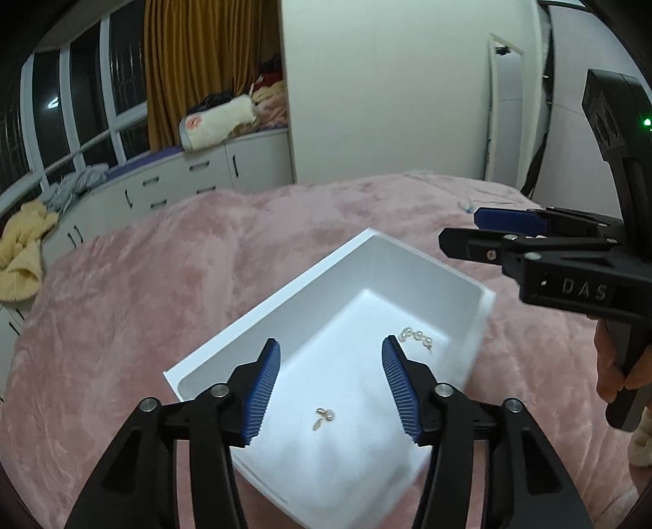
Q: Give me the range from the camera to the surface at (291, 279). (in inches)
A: Approximately 14.6 in
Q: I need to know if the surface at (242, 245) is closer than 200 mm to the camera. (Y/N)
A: N
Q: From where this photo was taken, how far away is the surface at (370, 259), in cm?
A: Approximately 33.9 cm
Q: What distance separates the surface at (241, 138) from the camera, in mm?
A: Approximately 1185 mm
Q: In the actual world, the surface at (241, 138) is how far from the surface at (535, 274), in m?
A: Approximately 1.487 m
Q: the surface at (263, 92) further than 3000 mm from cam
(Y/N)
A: N
